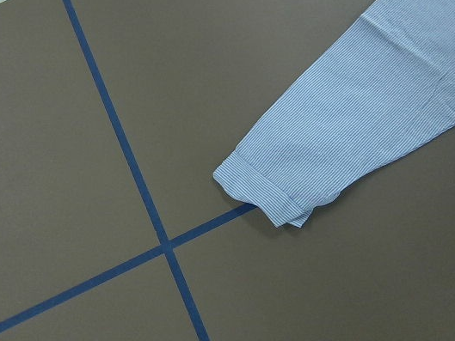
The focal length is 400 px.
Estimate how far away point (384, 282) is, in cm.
42.3
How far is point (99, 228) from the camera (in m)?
0.454
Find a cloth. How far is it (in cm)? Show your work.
Pixel: (423, 59)
Edge pixels: (343, 34), (437, 135)
Apparent size = √((437 − 343)² + (135 − 34)²) = 138 px
Real size ≈ 16.8 cm
Depth = focal length × real size / apparent size = 400 × 16.8 / 138 = 48.7 cm
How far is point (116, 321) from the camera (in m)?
0.424
